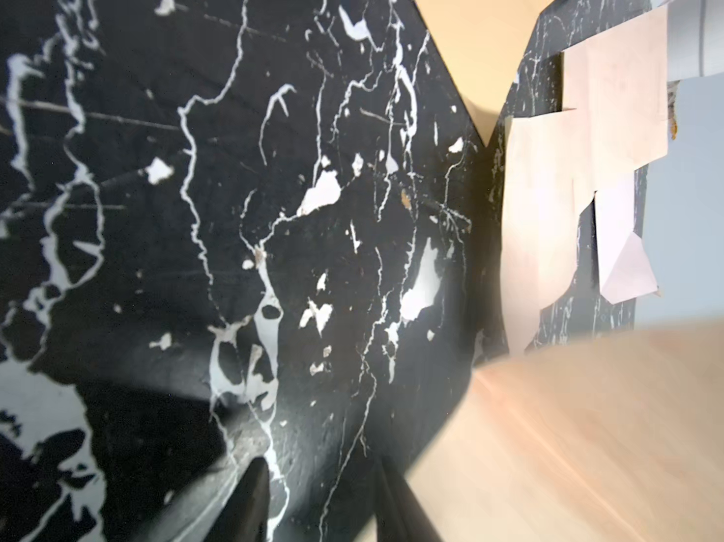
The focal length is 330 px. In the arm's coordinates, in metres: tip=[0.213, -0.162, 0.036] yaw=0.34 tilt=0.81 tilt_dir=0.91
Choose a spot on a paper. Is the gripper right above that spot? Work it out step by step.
Paper: at (479, 31)
Going straight down, the gripper lands at: (276, 439)
Gap right in the picture ≈ 0.132 m
Gap up in the picture ≈ 0.177 m
Picture right, in the arm's axes = (cos(yaw), sin(yaw)) = (cos(0.34), sin(0.34)) = (0.943, 0.333)
Picture up, in the arm's axes = (-sin(yaw), cos(yaw)) = (-0.333, 0.943)
Move = gap right * picture right + gap up * picture up = 0.132 * (0.943, 0.333) + 0.177 * (-0.333, 0.943) = (0.066, 0.211) m
Goal = tip + move = (0.213, -0.162) + (0.066, 0.211) = (0.279, 0.049) m
Distance to move = sqrt(0.066^2 + 0.211^2) = 0.221 m
Lined up (within 0.02 m)? 0.221 >= 0.02, so no
